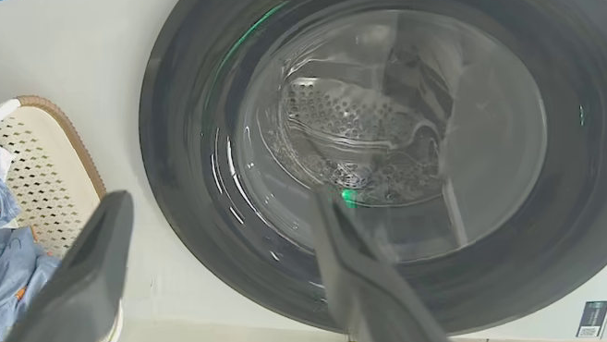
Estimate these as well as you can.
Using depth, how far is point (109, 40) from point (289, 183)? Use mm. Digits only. 274
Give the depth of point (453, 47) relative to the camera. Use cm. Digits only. 45.3
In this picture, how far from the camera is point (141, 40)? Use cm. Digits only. 44.0
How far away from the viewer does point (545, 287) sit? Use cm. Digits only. 52.5
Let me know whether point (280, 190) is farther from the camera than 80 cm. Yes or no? No
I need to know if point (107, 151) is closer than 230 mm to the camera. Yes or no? No
